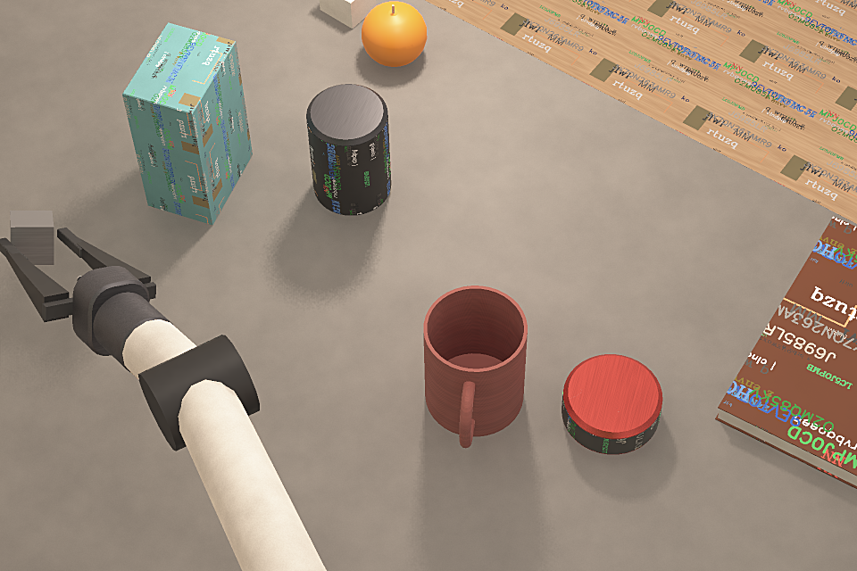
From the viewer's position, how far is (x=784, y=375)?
1.52m

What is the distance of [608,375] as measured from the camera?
150.5 cm

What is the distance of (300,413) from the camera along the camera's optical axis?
1528 millimetres

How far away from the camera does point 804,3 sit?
9.548 ft

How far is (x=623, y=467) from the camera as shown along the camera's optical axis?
1493mm

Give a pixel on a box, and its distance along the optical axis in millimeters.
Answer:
(189,122), 1529 millimeters

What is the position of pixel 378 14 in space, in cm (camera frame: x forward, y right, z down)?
(172.4, -5.0, -26.6)

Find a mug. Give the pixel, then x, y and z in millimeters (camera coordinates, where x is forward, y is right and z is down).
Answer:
(474, 343), at (1543, 40, 51)

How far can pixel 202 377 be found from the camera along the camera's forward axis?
3.755 feet

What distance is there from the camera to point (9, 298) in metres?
1.60

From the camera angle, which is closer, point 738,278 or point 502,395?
point 502,395

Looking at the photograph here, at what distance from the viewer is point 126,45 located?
1784mm

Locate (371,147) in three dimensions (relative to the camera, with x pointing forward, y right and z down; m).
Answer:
(1.579, -0.051, -0.124)

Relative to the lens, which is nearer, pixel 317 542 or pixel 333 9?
pixel 317 542

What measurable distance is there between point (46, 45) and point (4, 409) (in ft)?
1.42

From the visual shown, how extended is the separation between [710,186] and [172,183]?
1.661 feet

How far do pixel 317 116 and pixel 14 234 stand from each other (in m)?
0.34

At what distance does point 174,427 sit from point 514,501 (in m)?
0.42

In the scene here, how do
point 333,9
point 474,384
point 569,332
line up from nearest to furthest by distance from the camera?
point 474,384, point 569,332, point 333,9
